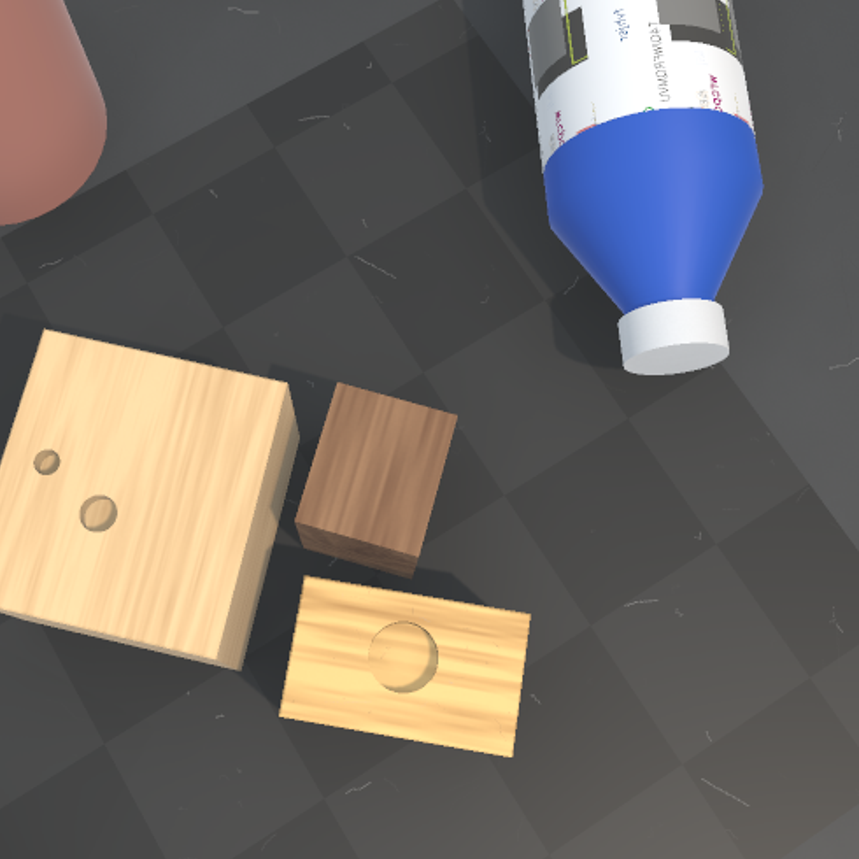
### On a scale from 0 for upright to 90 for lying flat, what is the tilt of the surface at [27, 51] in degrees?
0 degrees

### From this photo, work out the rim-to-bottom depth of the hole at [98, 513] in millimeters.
6 mm

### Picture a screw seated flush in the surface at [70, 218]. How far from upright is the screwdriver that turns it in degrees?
0 degrees

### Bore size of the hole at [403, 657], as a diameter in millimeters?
18 mm

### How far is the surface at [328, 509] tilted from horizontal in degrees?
0 degrees

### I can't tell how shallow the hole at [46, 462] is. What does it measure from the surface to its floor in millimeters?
7 mm

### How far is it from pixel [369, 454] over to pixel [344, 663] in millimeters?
55 mm

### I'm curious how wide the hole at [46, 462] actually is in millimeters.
7 mm

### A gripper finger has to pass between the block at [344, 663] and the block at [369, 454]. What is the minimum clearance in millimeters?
9 mm

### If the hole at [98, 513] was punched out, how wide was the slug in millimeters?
10 mm

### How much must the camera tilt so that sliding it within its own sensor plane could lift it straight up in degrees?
75 degrees

